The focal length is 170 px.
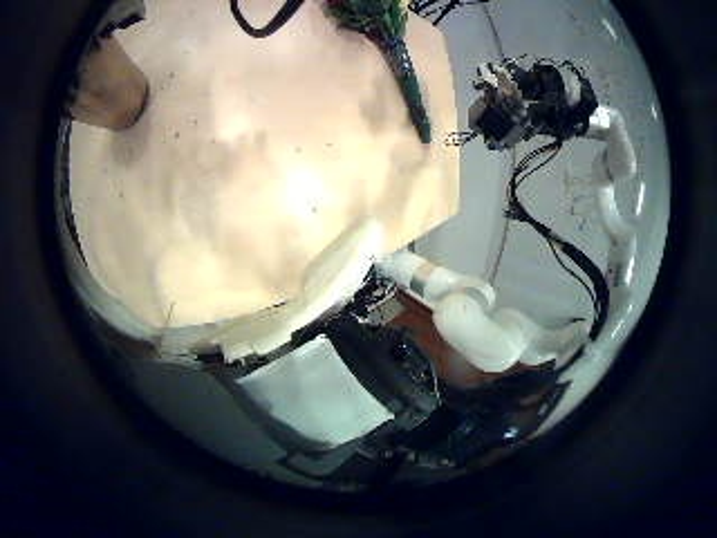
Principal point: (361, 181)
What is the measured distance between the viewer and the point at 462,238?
43.02 inches

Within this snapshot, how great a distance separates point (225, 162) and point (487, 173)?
1.183 m

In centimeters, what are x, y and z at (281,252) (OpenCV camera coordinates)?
(-14.5, 12.8, 27.7)

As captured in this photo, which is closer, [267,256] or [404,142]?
[267,256]

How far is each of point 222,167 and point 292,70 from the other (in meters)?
0.199

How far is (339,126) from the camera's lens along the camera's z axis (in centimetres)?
31.8

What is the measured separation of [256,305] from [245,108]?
363mm

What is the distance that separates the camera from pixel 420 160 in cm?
46.8

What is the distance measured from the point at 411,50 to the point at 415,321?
189.8 centimetres

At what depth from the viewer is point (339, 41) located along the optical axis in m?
0.290

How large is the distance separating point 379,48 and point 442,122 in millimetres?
319

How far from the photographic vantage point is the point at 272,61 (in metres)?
0.229

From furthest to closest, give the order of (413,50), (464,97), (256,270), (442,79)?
(464,97) → (442,79) → (413,50) → (256,270)

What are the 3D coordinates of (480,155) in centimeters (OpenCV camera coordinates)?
(73.2, -15.9, 89.8)

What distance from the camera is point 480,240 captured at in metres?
0.968

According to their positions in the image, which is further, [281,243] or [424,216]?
[424,216]

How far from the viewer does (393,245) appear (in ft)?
1.452

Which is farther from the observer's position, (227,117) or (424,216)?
(424,216)

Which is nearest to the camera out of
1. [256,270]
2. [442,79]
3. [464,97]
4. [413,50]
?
[256,270]

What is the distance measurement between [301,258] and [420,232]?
14.50 inches

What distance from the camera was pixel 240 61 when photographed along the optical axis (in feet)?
0.656

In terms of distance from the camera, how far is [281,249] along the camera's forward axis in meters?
0.277

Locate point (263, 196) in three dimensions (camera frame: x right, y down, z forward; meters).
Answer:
(-0.160, 0.024, 0.253)
